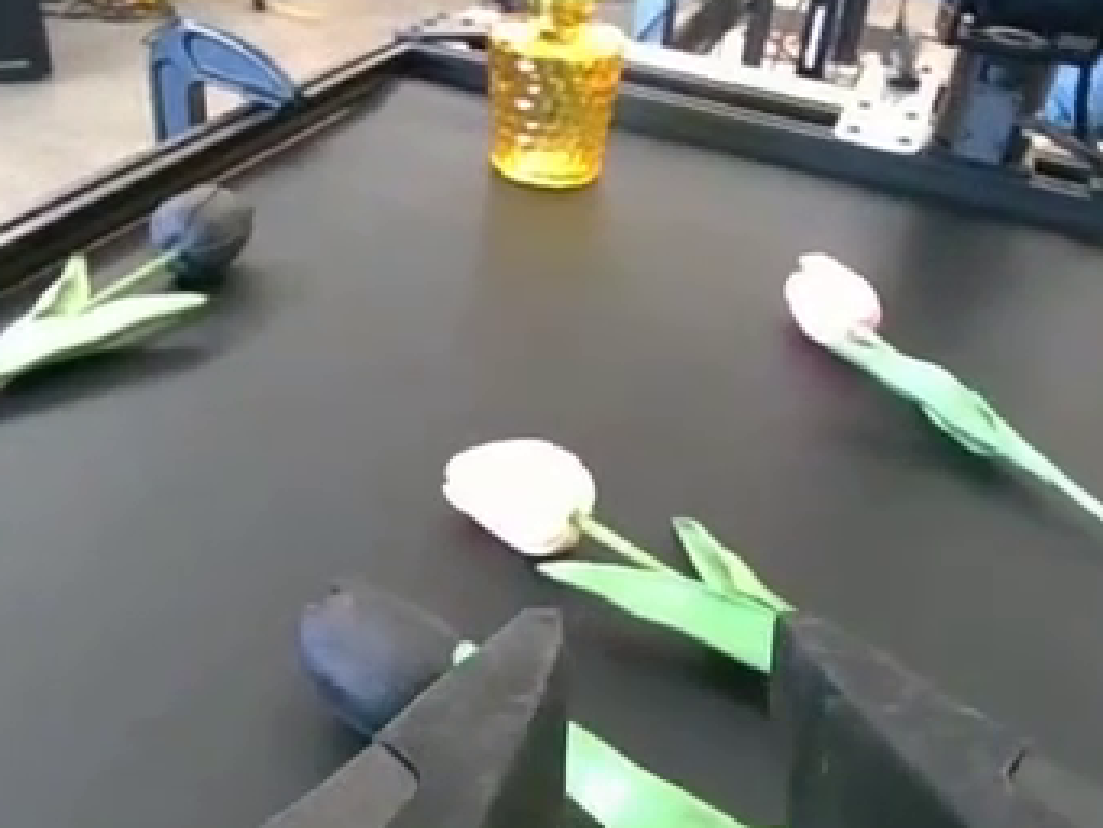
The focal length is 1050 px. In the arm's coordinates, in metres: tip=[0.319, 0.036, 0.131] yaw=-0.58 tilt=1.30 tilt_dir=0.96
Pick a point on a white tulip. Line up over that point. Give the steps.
White tulip: pixel (519, 480)
Going straight down, the gripper lands: below the picture
Offset right in the picture ≈ -0.021 m
Offset up in the picture ≈ 0.188 m
Picture right, in the arm's axes = (cos(yaw), sin(yaw)) = (cos(-0.58), sin(-0.58)) = (0.836, -0.548)
Picture up, in the arm's axes = (-sin(yaw), cos(yaw)) = (0.548, 0.836)
Move = offset right × picture right + offset up × picture up = -0.021 × (0.836, -0.548) + 0.188 × (0.548, 0.836) = (0.085, 0.169) m
Target = tip + move = (0.319, 0.036) + (0.085, 0.169) = (0.404, 0.205) m
Distance to move = √(0.085² + 0.169²) = 0.189 m
Lined up before the move (within 0.02 m)? 0.189 ≥ 0.02, so no
